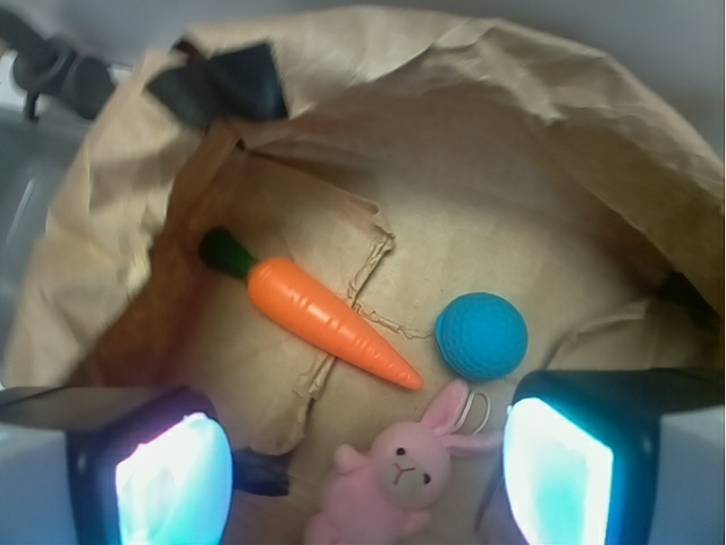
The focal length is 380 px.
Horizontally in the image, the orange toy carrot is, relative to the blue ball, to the left.
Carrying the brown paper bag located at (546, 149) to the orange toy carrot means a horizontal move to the left in the frame.
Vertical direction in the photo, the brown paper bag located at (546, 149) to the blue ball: down.
